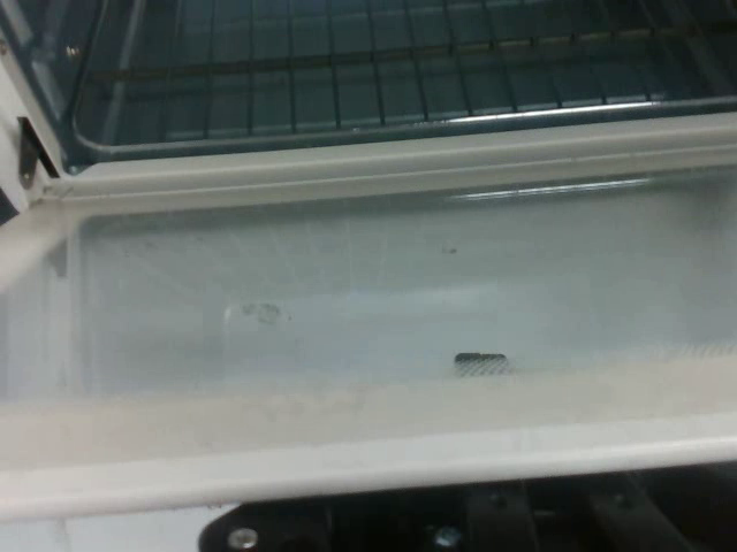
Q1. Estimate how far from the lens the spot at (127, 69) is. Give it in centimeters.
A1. Estimated at 37.3 cm.

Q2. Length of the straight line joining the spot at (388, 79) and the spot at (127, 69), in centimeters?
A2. About 14.0 cm apart.

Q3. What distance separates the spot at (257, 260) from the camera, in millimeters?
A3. That's 337 mm.

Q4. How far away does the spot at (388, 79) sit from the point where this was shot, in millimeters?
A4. Its depth is about 390 mm.

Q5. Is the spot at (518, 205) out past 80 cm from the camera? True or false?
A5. false

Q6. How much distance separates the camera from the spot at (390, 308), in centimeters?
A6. It's 32.4 cm away.

